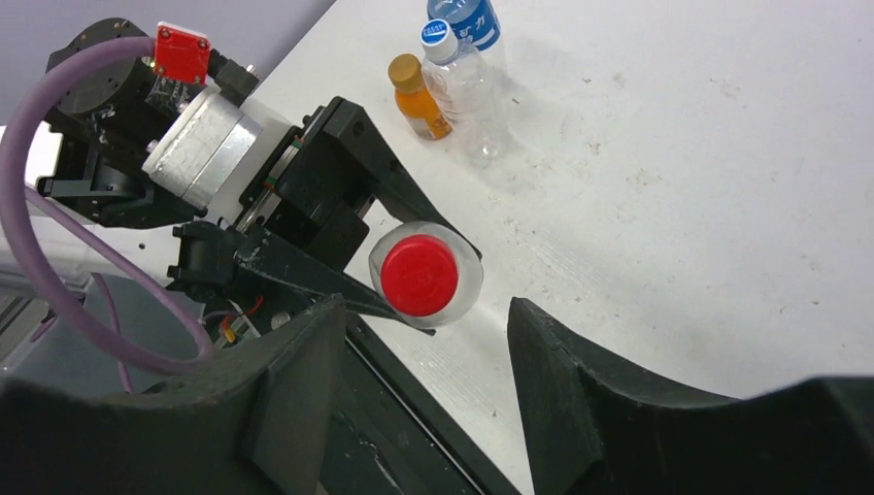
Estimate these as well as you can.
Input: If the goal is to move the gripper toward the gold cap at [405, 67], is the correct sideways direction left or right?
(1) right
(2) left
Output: 2
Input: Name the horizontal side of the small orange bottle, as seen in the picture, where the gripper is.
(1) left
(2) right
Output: 2
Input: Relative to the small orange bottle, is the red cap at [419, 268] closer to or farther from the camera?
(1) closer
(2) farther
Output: 1
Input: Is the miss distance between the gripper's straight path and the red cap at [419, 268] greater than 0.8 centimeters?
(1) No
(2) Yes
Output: 2
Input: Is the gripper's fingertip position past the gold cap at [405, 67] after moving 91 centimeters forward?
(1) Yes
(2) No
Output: 1
